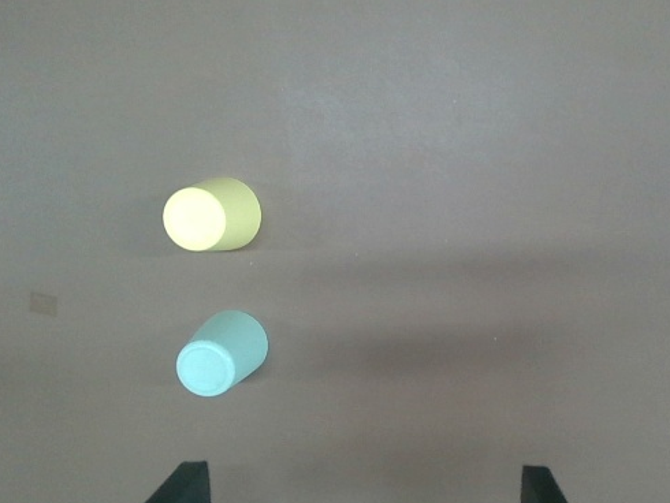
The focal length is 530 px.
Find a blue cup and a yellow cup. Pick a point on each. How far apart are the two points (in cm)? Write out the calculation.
Blue cup: at (227, 350), depth ≈ 50.0 cm
Yellow cup: at (212, 215), depth ≈ 46.8 cm
Offset across the image ≈ 12.4 cm
Depth offset = 50.0 − 46.8 = 3.2 cm
Distance = √(offset across the image² + depth offset²) = √(12.4² + 3.2²) = 12.8 cm
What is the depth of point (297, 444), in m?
0.60
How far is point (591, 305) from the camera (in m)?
0.56
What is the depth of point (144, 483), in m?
0.61
